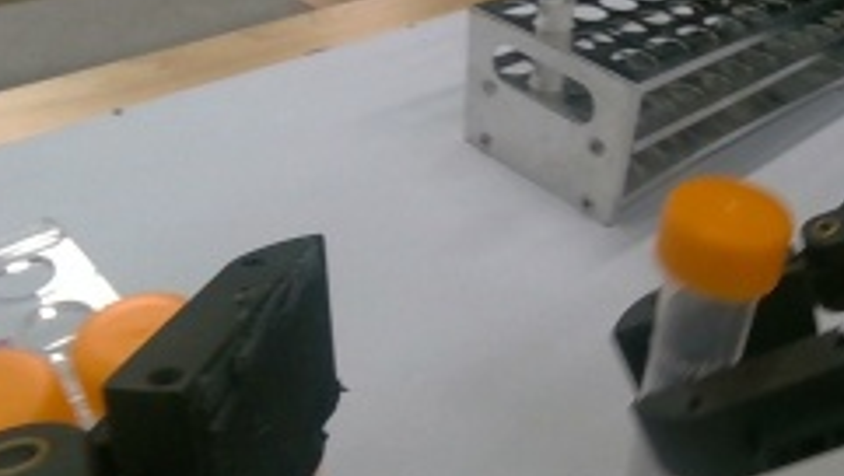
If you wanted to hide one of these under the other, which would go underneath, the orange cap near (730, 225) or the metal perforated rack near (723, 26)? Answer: the orange cap
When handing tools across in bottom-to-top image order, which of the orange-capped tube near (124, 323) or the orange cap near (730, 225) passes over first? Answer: the orange-capped tube
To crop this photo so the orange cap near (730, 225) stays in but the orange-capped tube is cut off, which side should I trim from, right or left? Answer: left
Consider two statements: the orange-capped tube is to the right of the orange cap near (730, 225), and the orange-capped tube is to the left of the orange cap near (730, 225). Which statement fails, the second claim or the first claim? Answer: the first claim
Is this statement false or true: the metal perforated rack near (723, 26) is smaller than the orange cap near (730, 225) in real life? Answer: false
